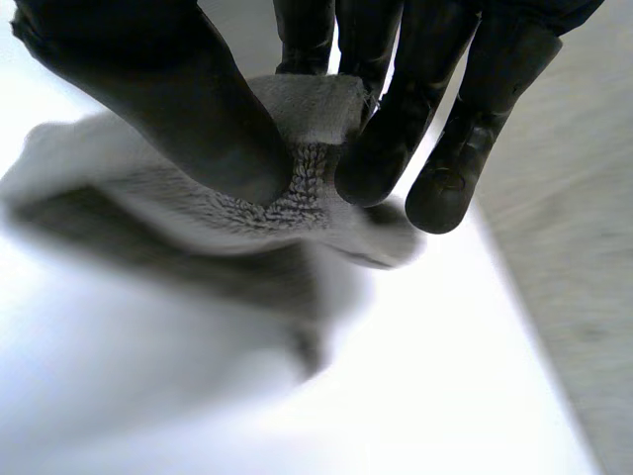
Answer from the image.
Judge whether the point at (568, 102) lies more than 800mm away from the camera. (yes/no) No.
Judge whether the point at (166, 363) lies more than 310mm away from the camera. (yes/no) No.
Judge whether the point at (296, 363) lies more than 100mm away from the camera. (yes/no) Yes.
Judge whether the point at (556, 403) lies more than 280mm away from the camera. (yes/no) Yes.
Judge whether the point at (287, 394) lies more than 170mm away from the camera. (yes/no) Yes.
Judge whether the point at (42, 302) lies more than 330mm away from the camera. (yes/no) No.
